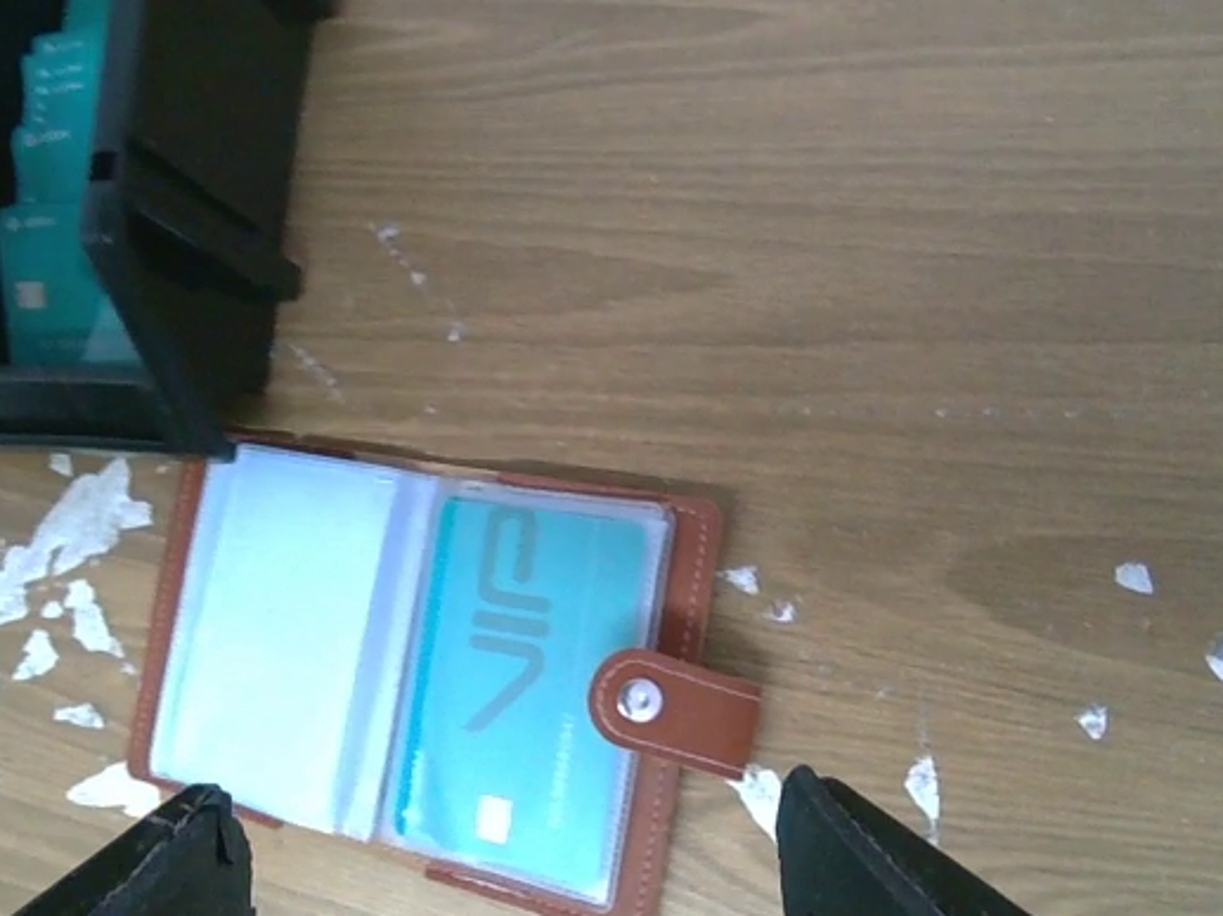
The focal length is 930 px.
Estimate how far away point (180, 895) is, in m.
0.08
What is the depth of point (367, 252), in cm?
26.9
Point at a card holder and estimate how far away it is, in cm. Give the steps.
Position in the image: (294, 671)
Edge pixels: (421, 855), (490, 471)
Size in pixels = √((490 - 421)² + (855 - 471)²) = 390 px
True size ≈ 9.8 cm
Depth = focal length · true size / size in pixels = 930 · 9.8 / 390 = 23.4 cm
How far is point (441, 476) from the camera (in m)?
0.24
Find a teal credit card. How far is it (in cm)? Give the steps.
Position in the image: (509, 784)
Edge pixels: (497, 870), (552, 507)
Size in pixels = √((552 - 497)² + (870 - 507)²) = 367 px
True size ≈ 8.8 cm
Depth = focal length · true size / size in pixels = 930 · 8.8 / 367 = 22.3 cm
